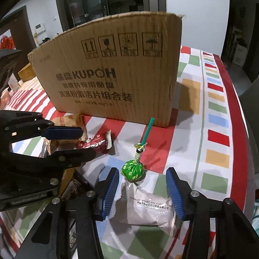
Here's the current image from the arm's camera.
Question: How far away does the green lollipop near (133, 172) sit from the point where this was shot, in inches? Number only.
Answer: 4.9

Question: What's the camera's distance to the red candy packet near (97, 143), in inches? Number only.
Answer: 6.3

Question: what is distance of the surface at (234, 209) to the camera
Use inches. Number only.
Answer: 1.7

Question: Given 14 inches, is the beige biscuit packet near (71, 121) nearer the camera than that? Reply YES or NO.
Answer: YES

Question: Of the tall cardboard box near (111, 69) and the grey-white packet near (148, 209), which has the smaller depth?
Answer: grey-white packet

